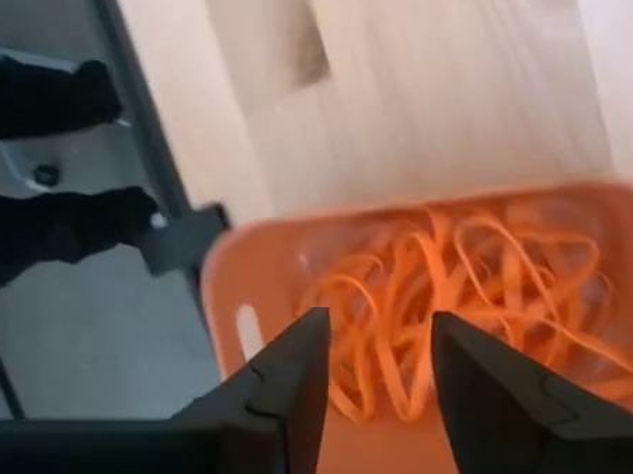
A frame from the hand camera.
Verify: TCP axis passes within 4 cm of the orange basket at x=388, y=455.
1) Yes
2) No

2

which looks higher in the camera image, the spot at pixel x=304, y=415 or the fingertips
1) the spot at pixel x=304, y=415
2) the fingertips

2

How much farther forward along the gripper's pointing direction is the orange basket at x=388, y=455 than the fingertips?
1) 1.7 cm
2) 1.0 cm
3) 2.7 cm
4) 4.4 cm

4

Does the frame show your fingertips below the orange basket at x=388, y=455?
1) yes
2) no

2

